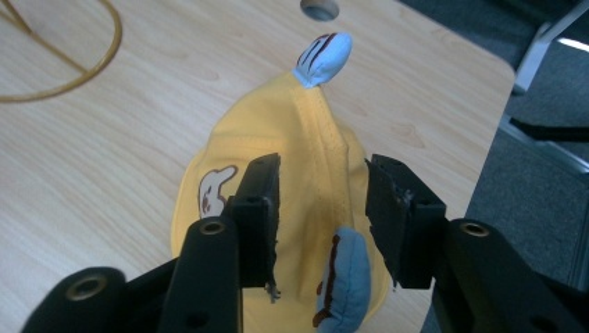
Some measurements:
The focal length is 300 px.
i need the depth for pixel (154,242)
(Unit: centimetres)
Roughly 23.5 centimetres.

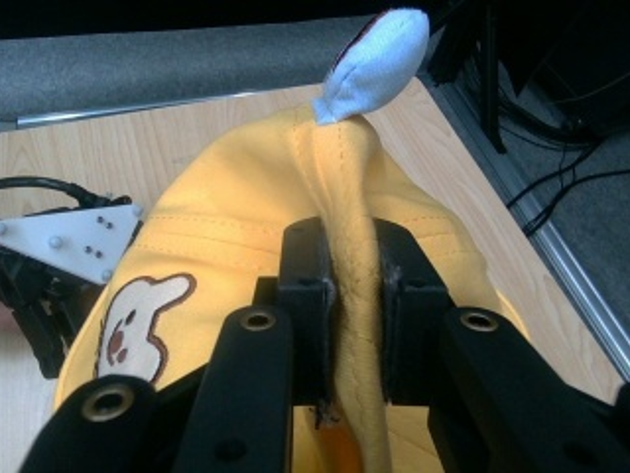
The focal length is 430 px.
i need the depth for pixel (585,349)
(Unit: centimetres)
Roughly 41.6 centimetres.

